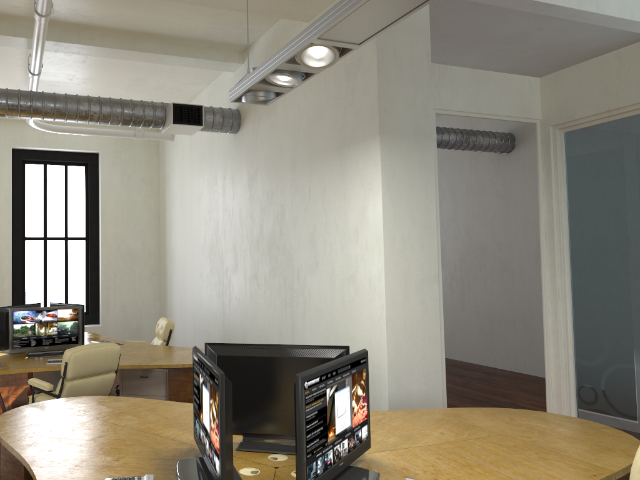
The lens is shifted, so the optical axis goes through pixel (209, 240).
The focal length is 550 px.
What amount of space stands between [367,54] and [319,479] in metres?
3.54

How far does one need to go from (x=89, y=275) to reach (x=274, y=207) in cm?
551

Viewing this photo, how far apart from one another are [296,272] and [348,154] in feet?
4.69

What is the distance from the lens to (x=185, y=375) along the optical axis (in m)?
5.72

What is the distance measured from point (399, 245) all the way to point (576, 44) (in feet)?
15.4

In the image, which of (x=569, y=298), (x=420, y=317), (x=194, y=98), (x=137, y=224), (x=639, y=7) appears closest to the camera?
(x=420, y=317)

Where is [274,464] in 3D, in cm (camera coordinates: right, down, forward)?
(33, 112, 276)

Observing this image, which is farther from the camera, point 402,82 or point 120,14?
point 120,14

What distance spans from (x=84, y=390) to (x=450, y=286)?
24.2 ft

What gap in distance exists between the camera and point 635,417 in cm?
438

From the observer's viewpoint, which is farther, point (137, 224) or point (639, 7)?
point (137, 224)

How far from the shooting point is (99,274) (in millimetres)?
10626

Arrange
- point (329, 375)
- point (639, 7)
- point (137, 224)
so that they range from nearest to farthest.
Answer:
1. point (329, 375)
2. point (639, 7)
3. point (137, 224)

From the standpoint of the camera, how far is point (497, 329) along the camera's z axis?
9.03m

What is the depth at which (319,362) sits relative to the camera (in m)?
2.96

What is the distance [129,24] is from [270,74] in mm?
3377

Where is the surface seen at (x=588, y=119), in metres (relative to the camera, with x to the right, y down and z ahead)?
(3.20, -1.02, 4.68)

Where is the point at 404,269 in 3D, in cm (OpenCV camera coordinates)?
(158, 23, 447)

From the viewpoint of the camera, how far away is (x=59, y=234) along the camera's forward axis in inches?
708

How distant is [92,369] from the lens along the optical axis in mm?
5119

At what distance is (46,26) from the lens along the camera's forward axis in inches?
207

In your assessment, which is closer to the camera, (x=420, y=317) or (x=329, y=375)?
(x=329, y=375)

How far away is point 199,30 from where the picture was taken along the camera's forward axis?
251 inches
